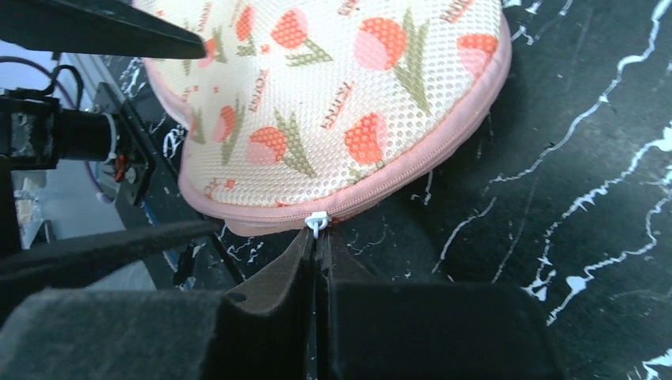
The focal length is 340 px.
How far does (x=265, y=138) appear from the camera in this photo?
0.158m

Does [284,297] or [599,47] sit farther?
[599,47]

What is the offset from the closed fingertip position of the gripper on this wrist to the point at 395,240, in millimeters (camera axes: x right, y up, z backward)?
(44, -11, -59)

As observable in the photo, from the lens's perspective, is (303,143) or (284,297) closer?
(284,297)

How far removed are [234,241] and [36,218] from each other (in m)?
0.629

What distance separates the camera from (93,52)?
0.139m

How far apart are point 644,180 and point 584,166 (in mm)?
21

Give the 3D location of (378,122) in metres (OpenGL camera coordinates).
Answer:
(0.016, 0.028, -0.133)

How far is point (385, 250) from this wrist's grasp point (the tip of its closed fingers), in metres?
0.076

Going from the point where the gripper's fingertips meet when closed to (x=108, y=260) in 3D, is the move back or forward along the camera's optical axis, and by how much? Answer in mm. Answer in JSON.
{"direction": "back", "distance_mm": 34}

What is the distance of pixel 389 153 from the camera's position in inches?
4.98

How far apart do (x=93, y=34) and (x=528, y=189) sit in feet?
0.639

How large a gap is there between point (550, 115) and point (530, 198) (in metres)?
0.040

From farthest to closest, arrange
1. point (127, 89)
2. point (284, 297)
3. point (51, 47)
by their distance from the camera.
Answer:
1. point (127, 89)
2. point (51, 47)
3. point (284, 297)

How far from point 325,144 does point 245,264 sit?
0.190 m

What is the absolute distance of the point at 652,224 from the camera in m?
0.138

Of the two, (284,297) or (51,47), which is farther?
(51,47)

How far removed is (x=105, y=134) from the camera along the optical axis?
1.368 ft

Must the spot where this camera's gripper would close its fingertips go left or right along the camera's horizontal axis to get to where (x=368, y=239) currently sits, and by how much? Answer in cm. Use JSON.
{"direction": "right", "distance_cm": 2.8}

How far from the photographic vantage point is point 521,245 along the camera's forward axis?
0.167 meters

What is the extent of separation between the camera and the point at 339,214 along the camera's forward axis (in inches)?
5.20

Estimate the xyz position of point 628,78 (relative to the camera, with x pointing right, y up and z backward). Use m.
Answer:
(0.122, 0.048, -0.142)

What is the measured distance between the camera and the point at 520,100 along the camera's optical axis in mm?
167

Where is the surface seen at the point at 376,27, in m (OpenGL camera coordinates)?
(0.017, 0.071, -0.146)

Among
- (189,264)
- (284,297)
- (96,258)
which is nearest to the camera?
(284,297)

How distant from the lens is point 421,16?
140mm
